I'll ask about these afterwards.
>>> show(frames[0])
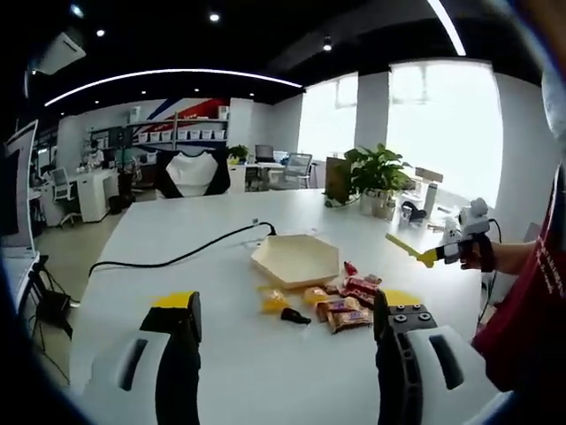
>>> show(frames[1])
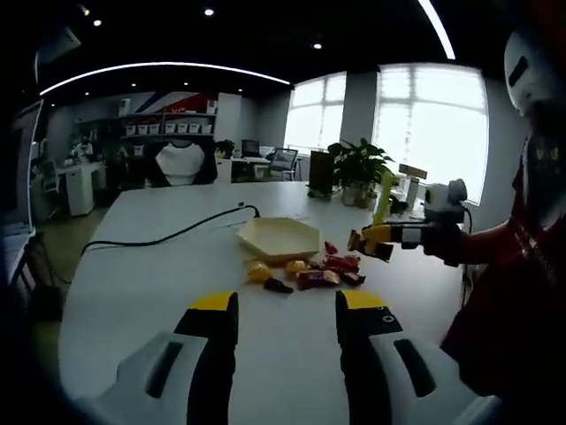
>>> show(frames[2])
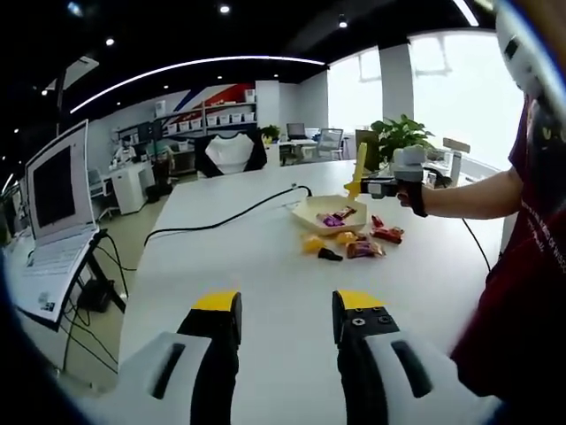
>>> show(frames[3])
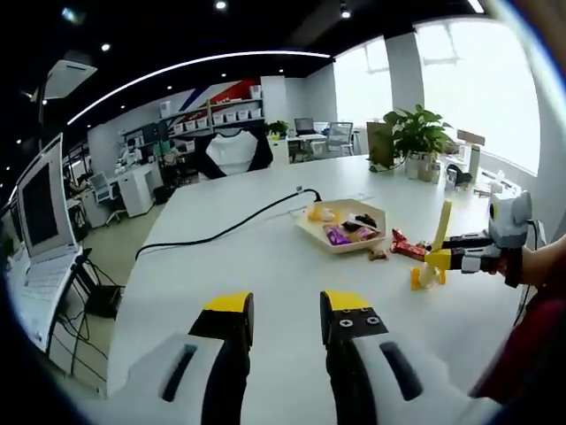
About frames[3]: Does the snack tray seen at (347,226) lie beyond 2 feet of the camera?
No.

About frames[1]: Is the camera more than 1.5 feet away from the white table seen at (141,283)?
No.

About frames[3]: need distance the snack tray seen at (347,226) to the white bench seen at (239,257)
About 0.8 feet apart.

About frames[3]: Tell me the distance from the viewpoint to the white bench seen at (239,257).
1.2 feet.

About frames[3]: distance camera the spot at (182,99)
Estimated at 12.3 feet.

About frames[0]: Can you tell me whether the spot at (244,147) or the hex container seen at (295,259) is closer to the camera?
Looks like the hex container seen at (295,259).

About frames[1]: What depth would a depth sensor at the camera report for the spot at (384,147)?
Maybe 7.6 feet.

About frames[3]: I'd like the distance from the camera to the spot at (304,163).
Around 3.6 feet.

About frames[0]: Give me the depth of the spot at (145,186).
Maybe 11.5 feet.

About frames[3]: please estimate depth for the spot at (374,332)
0.2 feet, roughly.

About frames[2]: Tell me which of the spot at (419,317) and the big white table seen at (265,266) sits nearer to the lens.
the spot at (419,317)

